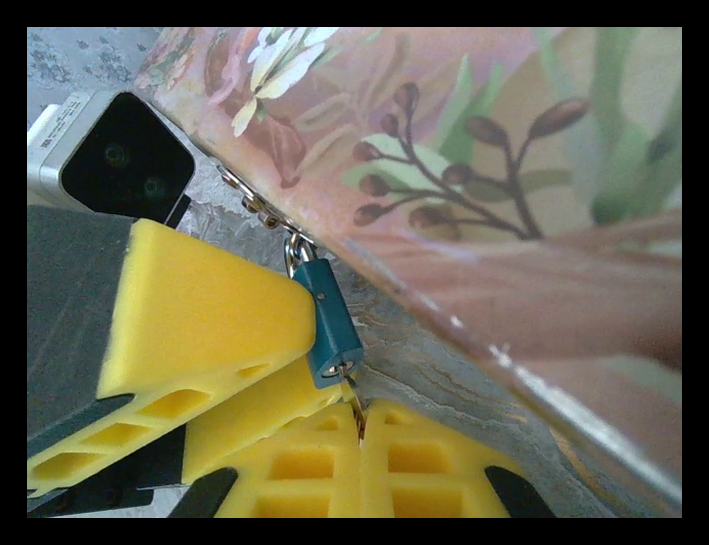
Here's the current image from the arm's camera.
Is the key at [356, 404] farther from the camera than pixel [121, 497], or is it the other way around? pixel [121, 497]
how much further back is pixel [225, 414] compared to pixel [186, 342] ~4.7 centimeters
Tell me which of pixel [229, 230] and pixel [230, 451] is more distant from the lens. pixel [229, 230]
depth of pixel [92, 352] ~6.6 centimeters
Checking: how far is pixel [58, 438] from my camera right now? ~6.5 centimeters
